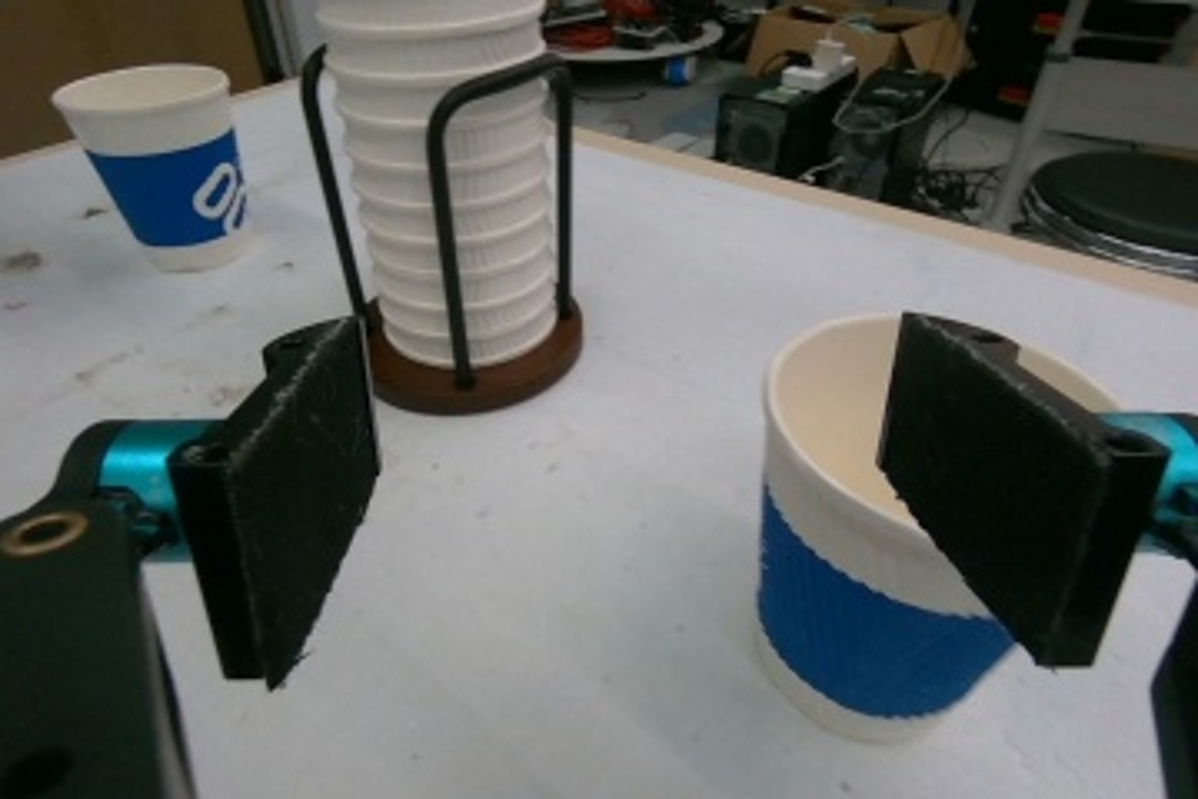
Prompt: what depth is the cup at column 148, row 111 at
Roughly is fine. Tell me briefly.
Response: Somewhere near 13 in.

Prompt: The cup at column 148, row 111: how wide? Roughly is fine. Tell me briefly.
Response: About 3 in across.

Prompt: What is the true length of the cup at column 148, row 111, not its size in pixels? Roughly is fine. Tell me briefly.
Response: Best guess, 4 in.

